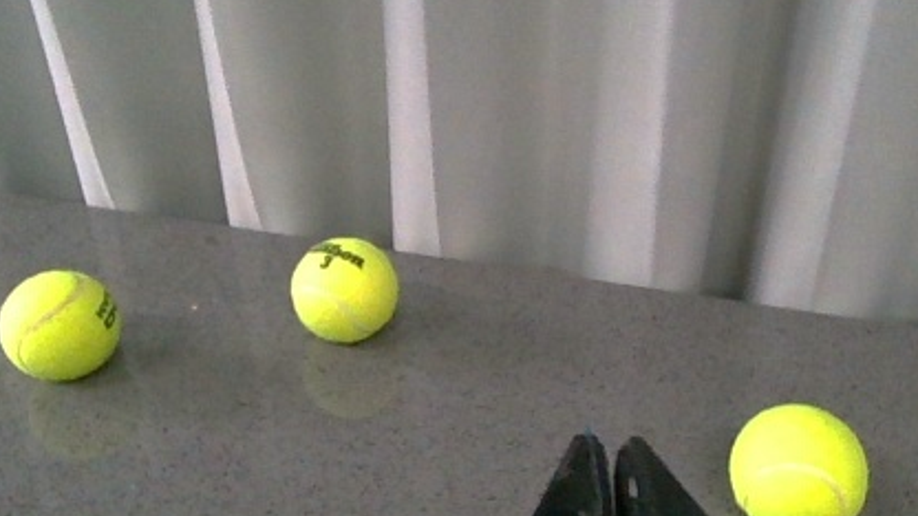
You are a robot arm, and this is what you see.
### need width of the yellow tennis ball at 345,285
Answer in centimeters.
6.8 centimeters

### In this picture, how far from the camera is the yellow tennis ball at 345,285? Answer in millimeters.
557 millimeters

